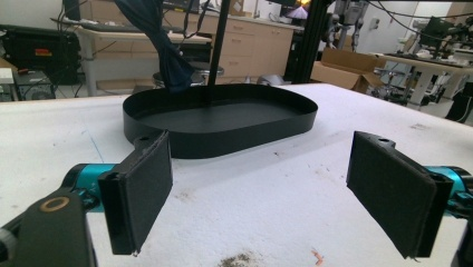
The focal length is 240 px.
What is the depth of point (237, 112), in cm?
39.2
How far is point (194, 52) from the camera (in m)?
2.49
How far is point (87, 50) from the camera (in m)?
1.52
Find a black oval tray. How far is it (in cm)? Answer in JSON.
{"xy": [253, 115], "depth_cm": 39.2}
